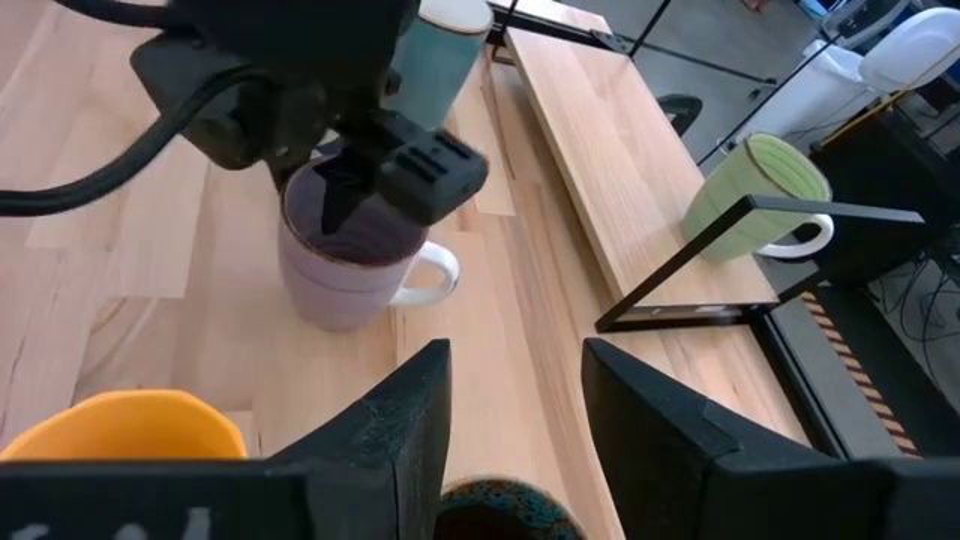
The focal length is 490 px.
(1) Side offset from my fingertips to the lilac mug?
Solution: 83 millimeters left
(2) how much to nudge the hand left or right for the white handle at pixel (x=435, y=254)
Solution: 37 millimeters left
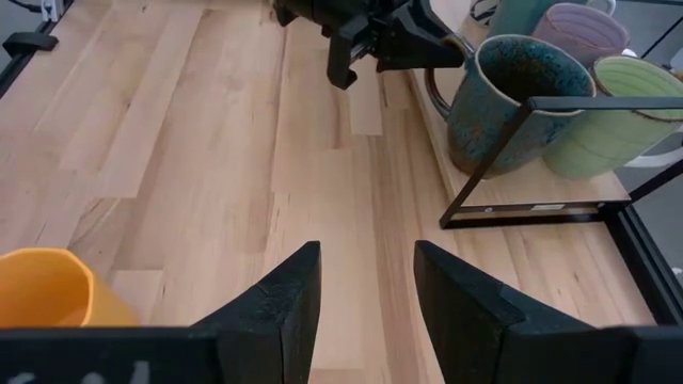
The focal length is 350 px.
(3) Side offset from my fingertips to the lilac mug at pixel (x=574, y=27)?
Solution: 233 millimeters right
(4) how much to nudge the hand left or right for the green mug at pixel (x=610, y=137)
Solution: 229 millimeters right
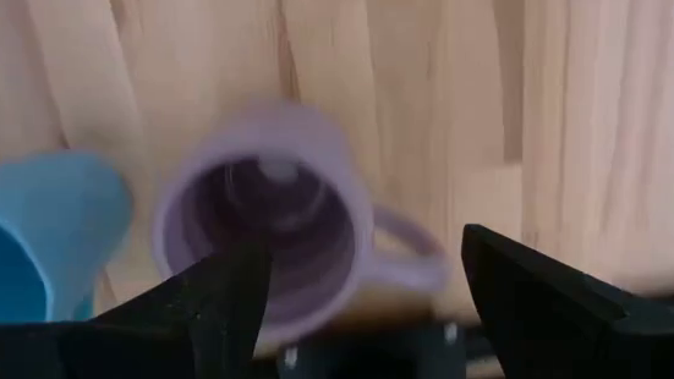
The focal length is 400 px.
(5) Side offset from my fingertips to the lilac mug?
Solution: 51 millimeters left
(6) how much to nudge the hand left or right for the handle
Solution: 24 millimeters right
